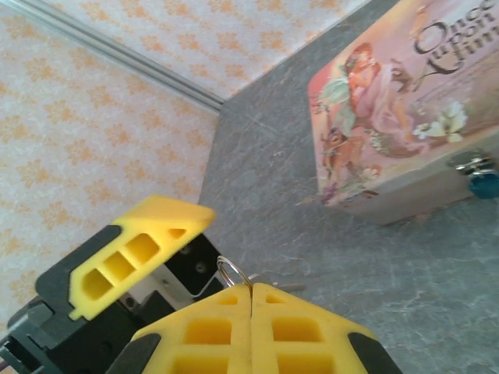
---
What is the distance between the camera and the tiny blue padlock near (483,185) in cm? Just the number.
22.8
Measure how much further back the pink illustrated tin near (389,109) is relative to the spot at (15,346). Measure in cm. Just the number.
13.7
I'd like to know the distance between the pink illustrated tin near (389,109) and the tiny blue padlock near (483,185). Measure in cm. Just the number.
9.2
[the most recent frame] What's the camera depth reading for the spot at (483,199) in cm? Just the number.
25.7
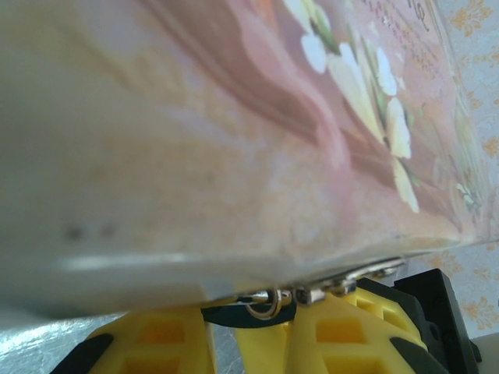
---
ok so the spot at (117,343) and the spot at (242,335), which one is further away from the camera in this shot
spot at (242,335)
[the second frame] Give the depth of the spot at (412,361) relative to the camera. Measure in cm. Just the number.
5.5
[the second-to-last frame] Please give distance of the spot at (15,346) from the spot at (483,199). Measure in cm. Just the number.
32.7
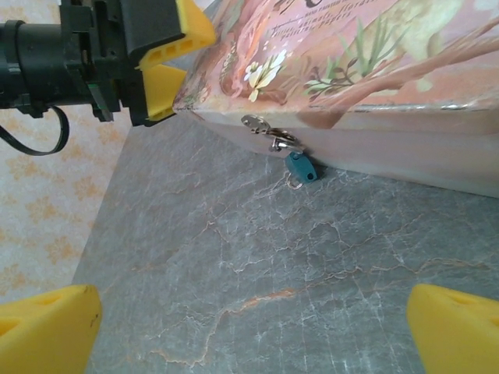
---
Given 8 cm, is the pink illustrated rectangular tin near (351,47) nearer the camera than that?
No.
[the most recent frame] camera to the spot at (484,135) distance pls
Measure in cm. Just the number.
9.3
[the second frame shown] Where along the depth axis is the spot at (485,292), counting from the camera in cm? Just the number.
50.9
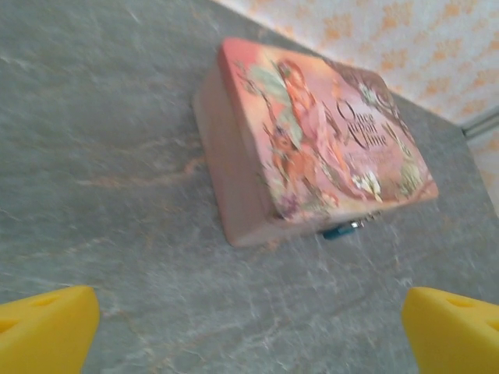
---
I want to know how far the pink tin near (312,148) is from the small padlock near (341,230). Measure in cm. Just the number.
9.7
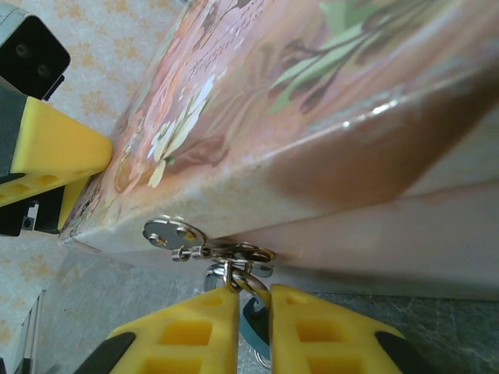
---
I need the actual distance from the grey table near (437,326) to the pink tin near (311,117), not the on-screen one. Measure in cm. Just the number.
8.8
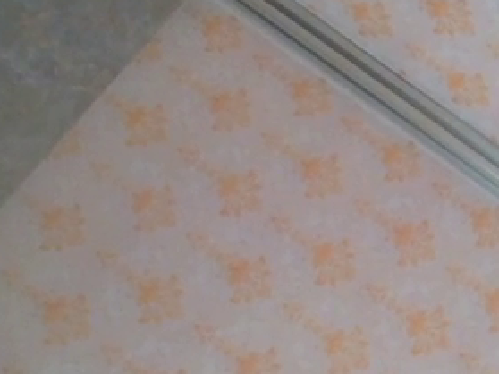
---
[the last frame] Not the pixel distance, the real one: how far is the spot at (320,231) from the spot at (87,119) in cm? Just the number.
27.8
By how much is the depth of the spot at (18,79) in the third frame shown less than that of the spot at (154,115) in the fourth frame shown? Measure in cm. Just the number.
10.3
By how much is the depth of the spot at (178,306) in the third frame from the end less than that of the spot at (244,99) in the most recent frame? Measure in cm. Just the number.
54.5
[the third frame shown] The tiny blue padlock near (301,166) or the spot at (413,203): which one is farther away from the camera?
tiny blue padlock near (301,166)
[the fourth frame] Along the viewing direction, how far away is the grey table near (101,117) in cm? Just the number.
27.5
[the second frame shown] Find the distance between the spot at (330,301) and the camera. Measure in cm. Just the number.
7.8
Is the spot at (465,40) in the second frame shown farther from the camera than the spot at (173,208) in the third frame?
Yes.
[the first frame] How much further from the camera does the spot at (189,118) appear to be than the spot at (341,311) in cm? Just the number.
49.5
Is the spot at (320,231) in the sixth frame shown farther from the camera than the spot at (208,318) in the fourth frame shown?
Yes.
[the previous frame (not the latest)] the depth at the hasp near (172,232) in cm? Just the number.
7.1
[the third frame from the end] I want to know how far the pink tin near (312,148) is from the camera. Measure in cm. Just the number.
26.9
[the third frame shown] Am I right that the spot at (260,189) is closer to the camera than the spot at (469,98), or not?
No.
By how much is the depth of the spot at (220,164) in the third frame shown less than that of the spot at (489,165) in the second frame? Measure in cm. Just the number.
15.4
